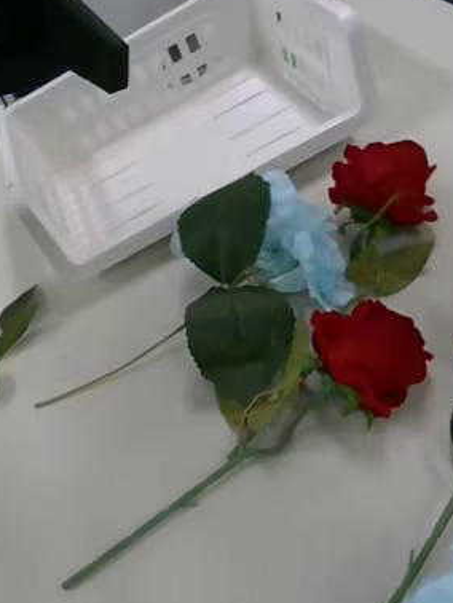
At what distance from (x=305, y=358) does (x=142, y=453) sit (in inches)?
5.97

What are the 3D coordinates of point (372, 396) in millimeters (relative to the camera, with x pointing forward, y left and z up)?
(425, -96, -64)

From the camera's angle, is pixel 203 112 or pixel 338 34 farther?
pixel 203 112

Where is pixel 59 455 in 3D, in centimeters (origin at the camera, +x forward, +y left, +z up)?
(52.4, 14.4, -13.4)

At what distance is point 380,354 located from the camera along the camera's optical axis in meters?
0.425

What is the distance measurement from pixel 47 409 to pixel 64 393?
0.022 m

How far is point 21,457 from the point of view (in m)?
0.537

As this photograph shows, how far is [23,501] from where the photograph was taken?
50.3cm

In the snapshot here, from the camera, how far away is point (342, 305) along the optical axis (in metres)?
0.524

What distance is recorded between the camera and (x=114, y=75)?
0.914 feet

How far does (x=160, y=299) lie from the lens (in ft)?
2.027

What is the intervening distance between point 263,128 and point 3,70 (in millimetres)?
484

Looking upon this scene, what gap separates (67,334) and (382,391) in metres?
0.333

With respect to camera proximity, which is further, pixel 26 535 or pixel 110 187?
pixel 110 187

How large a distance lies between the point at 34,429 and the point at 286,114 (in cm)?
45.8

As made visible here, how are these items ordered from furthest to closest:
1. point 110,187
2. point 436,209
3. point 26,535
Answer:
point 110,187 → point 436,209 → point 26,535

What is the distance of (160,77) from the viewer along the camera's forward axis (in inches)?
32.01

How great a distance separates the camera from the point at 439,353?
47.5cm

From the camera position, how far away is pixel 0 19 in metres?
0.287

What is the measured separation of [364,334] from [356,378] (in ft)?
0.100

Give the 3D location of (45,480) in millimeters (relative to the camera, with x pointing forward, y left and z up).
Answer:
(510, 153, -153)

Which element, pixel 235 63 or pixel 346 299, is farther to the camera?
pixel 235 63

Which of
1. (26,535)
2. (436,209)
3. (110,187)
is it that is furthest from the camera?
(110,187)
